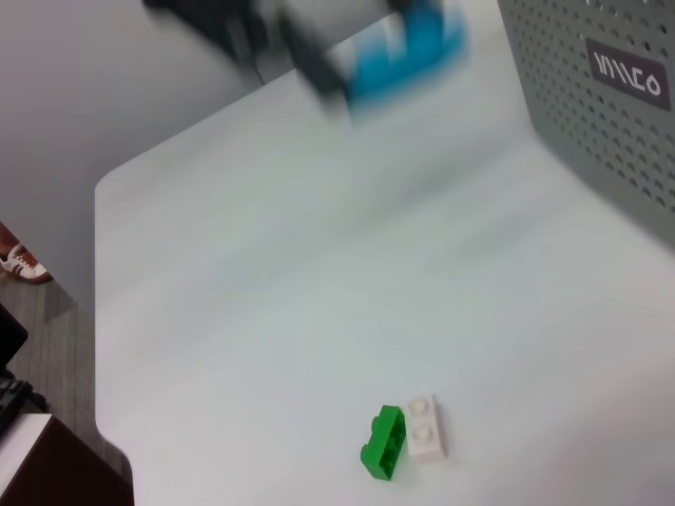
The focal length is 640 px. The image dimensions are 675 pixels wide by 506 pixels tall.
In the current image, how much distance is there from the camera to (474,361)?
333 mm

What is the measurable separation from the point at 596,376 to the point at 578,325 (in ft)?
0.11

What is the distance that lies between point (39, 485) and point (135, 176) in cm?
38.0

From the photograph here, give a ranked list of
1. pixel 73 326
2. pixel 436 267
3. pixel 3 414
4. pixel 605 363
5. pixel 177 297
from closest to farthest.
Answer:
1. pixel 605 363
2. pixel 436 267
3. pixel 177 297
4. pixel 3 414
5. pixel 73 326

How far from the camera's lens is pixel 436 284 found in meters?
0.39

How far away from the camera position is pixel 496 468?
286mm

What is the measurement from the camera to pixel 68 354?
183.2 cm

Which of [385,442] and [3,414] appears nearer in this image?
[385,442]

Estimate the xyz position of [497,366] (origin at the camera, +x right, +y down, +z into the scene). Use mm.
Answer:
(78, 56, 325)

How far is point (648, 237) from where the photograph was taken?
346mm

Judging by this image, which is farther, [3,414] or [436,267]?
[3,414]

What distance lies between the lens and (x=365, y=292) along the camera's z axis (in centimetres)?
40.7

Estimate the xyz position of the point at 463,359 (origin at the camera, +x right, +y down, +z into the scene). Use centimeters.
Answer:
(6.3, 5.5, 33.6)

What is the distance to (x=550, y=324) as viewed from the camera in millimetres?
331

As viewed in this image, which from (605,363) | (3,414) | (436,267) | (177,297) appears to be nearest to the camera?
(605,363)

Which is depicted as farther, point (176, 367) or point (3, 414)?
point (3, 414)

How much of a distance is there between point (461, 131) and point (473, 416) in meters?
0.26

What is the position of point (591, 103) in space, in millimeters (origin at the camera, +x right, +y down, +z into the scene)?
(125, -77, 326)

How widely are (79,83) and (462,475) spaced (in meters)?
0.64

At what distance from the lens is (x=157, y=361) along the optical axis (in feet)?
1.46

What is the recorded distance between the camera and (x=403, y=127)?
1.773 feet

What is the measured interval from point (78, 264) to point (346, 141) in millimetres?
479

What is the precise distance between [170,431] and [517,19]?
1.035 ft
